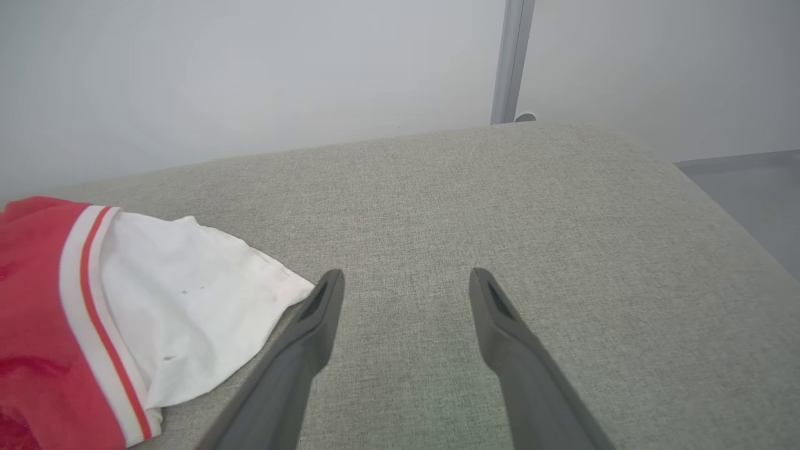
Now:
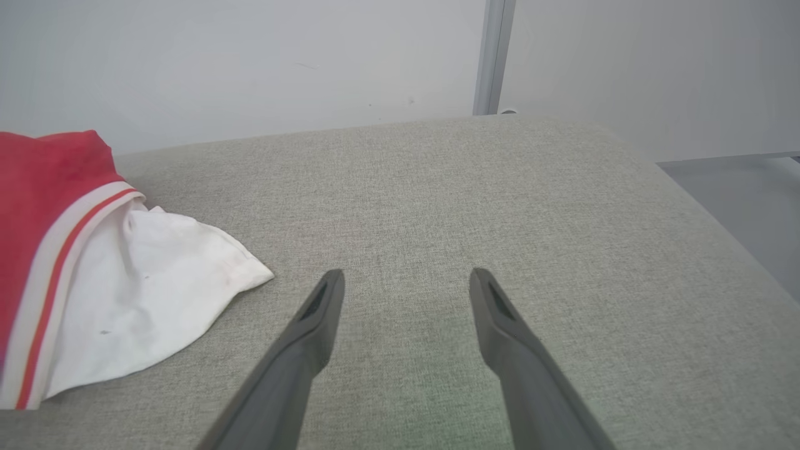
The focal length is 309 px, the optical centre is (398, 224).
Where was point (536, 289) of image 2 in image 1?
[568, 308]
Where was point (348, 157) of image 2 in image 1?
[374, 172]
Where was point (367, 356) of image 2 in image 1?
[407, 376]
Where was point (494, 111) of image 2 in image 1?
[512, 115]
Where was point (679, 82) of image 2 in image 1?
[701, 80]
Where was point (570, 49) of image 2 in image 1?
[589, 51]
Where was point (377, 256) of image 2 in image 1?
[410, 275]
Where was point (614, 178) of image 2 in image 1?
[641, 189]
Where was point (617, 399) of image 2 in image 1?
[652, 418]
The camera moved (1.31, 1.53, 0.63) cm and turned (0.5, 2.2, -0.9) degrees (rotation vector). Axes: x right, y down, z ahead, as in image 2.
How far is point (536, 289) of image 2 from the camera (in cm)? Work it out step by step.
In image 1: (568, 308)
Lens distortion: small
Without the rotation = (568, 308) rotated by (-0.5, -2.2, 0.9) degrees = (552, 312)
Disparity in y = 312 − 289 = 23 px
Pixels from centre = 312 − 224 = 88 px
Depth = (focal length × move down − pixels from centre × move ahead) / disparity = (309 × 1.53 − 88 × 0.63) / 23 = (472.77 − 55.44) / 23 = 417.33 / 23 = 18.1 cm
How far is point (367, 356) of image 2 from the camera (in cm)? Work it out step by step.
In image 1: (407, 376)
Lens distortion: small
Without the rotation = (407, 376) rotated by (-0.5, -2.2, 0.9) degrees = (393, 379)
Disparity in x = 393 − 367 = 26 px
Pixels from centre = 393 − 398 = -5 px
Depth = (focal length × move right − pixels from centre × move ahead) / disparity = (309 × 1.31 − (-5) × 0.63) / 26 = (404.79 − (-3.15)) / 26 = 407.94 / 26 = 15.7 cm
